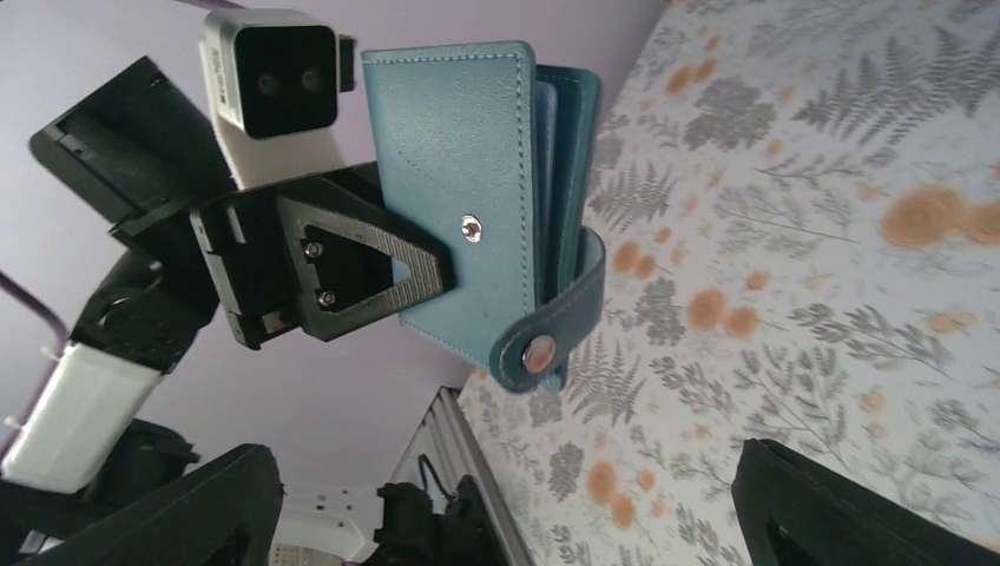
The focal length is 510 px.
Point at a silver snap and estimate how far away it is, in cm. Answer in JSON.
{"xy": [539, 353], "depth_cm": 15.0}
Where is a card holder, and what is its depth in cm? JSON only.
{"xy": [484, 117], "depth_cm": 13.5}
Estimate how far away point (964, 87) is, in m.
0.347
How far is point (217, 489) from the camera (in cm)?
7.6
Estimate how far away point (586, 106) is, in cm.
12.9
